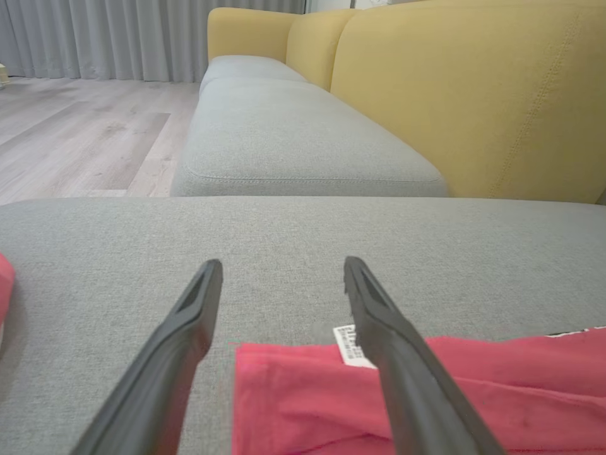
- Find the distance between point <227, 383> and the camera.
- About 177 mm
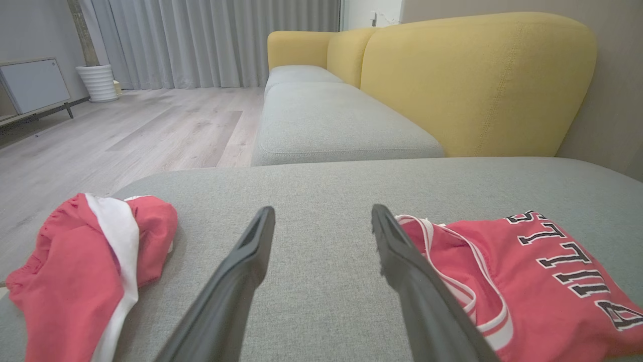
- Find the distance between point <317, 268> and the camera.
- About 259 mm
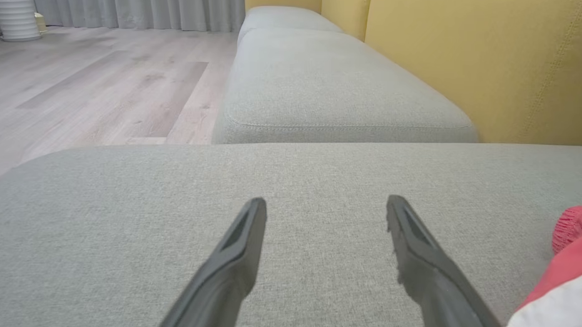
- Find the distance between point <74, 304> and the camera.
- About 208 mm
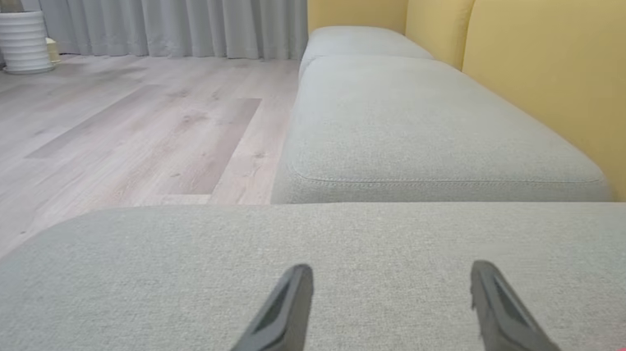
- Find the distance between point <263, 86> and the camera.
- About 2783 mm
